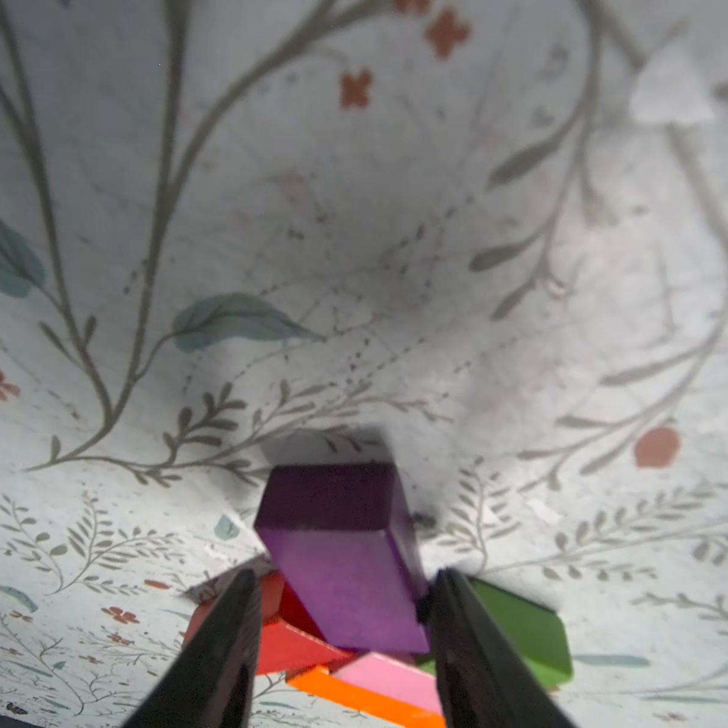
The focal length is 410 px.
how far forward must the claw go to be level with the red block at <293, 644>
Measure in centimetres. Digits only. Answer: 0.8
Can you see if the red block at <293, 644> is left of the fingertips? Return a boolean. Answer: True
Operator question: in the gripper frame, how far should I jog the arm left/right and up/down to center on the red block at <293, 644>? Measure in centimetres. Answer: left: 1.8 / down: 3.4
